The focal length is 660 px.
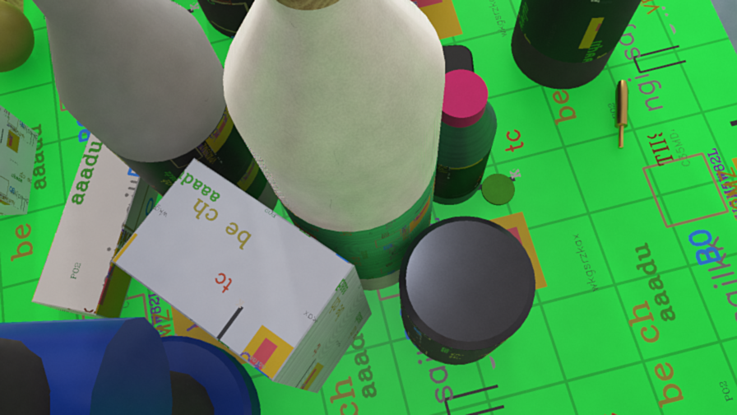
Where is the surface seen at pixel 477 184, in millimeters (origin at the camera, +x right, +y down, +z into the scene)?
(77, -16, 463)

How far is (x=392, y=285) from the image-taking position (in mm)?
466

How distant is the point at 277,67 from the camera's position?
218mm

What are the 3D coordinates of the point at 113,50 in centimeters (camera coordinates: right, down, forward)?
(-10.7, -6.6, 27.6)

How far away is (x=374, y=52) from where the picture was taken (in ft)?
0.713

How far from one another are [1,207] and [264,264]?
275 millimetres

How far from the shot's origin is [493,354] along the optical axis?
449 millimetres

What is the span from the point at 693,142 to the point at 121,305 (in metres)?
0.434

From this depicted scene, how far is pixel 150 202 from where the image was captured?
0.489 meters

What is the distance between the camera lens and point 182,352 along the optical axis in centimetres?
42.7

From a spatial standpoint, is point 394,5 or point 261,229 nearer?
point 394,5

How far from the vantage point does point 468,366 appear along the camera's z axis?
44.7 centimetres

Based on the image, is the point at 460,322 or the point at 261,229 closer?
the point at 261,229

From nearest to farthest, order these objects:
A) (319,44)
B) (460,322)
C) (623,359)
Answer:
(319,44) < (460,322) < (623,359)

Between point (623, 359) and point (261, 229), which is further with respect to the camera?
point (623, 359)

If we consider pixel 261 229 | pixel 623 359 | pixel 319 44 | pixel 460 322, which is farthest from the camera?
pixel 623 359

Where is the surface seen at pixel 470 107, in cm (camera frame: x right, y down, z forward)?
(5.7, -5.6, 36.6)

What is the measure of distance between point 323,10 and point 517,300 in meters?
0.209

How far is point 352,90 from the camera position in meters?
0.221

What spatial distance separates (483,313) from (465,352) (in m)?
0.025

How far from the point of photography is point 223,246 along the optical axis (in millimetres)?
322

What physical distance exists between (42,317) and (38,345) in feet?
0.853

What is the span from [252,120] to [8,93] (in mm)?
388
